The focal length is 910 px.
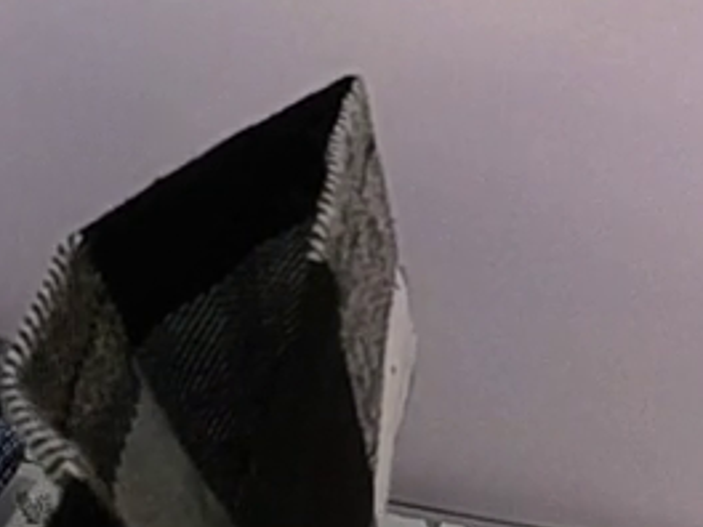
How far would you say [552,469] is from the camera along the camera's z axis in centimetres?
49.2

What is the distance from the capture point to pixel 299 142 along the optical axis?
0.309 feet

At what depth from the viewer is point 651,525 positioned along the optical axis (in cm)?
51.4

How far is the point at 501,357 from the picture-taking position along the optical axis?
0.449m

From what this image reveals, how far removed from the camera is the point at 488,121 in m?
0.378

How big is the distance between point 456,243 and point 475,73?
8.4 centimetres

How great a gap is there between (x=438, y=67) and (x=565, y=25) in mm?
55

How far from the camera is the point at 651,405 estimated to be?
458mm

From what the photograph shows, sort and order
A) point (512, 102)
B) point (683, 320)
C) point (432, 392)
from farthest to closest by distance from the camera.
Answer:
point (432, 392), point (683, 320), point (512, 102)

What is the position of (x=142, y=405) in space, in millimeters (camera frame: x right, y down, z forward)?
(-19, 13, 80)

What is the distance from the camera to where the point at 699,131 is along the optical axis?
367 millimetres

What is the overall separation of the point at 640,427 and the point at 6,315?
13.74 inches

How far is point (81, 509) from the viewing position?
0.218 ft

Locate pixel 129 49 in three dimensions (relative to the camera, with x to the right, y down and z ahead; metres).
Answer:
(-0.095, -0.092, 0.375)

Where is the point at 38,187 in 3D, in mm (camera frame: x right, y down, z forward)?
(-151, -37, 421)

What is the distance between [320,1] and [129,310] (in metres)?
0.293

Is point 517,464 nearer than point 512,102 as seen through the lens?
No

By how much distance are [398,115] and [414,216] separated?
0.049 m

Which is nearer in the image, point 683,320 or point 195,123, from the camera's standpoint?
point 195,123

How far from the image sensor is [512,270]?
418 millimetres

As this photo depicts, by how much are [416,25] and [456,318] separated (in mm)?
149

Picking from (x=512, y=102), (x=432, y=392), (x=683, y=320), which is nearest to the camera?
(x=512, y=102)
